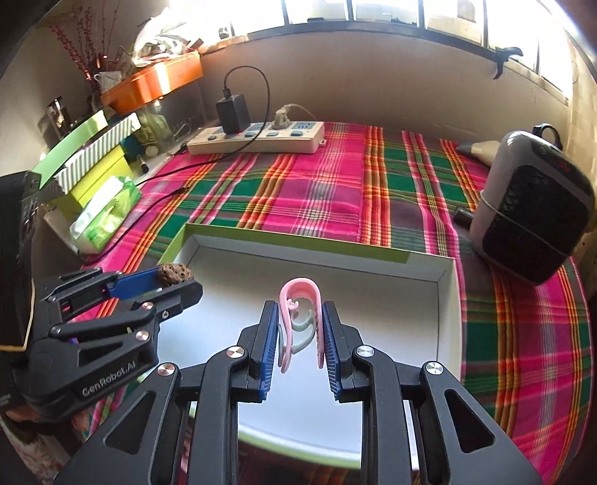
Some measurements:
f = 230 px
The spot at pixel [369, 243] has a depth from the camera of 21 centimetres.
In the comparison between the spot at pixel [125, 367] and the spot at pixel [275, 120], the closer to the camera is the spot at pixel [125, 367].
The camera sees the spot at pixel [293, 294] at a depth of 12 centimetres.
